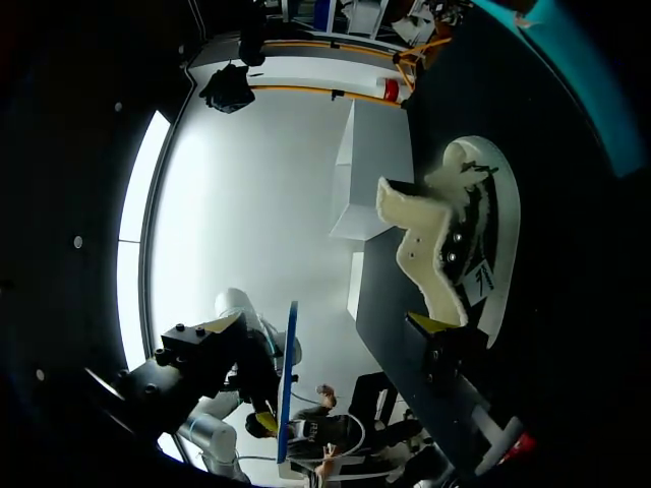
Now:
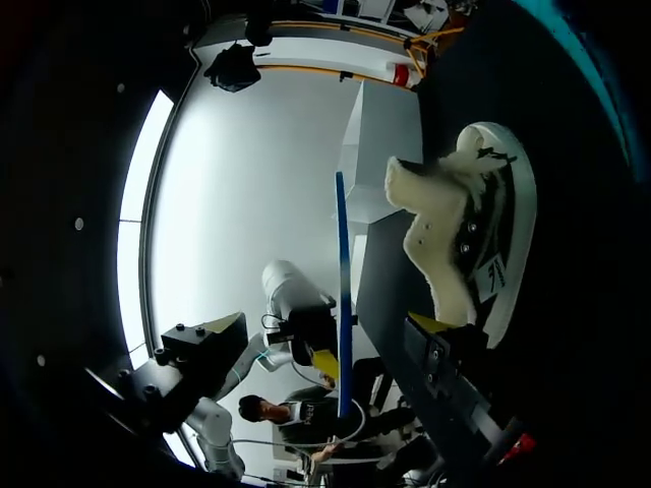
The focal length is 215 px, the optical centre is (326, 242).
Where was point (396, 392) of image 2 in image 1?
[401, 407]
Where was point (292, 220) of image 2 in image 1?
[289, 239]
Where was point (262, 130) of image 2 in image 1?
[257, 150]
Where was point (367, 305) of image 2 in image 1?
[366, 317]
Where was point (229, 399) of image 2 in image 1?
[234, 416]
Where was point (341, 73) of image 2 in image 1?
[332, 92]
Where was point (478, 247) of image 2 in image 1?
[464, 255]
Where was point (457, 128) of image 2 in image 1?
[444, 143]
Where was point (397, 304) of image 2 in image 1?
[395, 316]
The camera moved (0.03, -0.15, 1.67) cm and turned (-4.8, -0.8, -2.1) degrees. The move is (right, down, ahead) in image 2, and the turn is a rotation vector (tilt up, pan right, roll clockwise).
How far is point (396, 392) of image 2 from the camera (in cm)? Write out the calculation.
Match in image 1: (401, 407)
Lens distortion: too large to triangulate
Estimated depth ≈ 150.6 cm
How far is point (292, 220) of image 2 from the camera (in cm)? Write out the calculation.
Match in image 1: (289, 239)
Lens distortion: small
With the camera's turn undone = (289, 239) rotated by (4.8, 0.8, 2.1) degrees = (292, 220)
Parallax in x = 292 - 292 = 0 px, too small to triangulate
Estimated depth ≈ 165.0 cm
